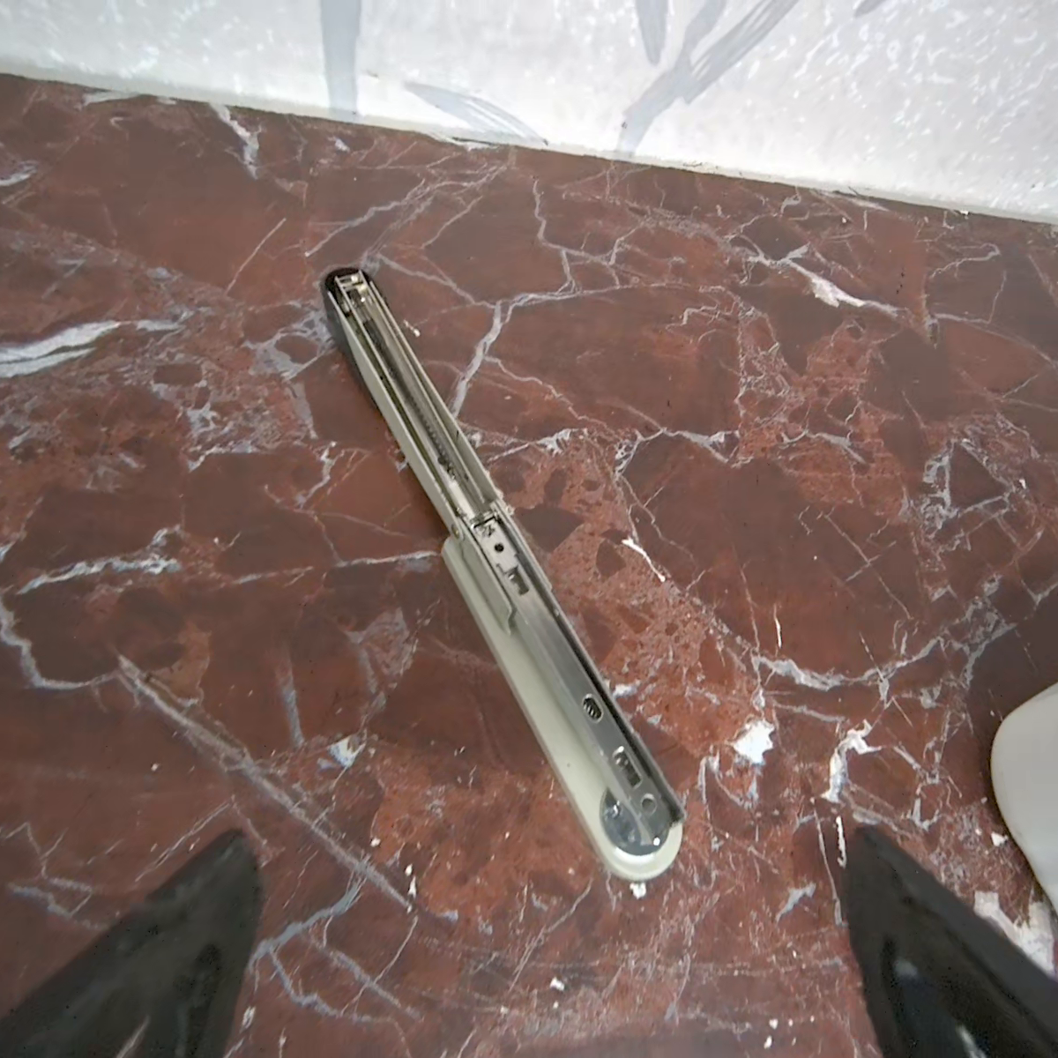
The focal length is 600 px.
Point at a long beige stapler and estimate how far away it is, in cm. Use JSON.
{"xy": [494, 587], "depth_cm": 24.3}
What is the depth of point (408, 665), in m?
0.248
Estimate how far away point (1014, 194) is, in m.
0.524
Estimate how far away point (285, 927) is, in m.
0.204
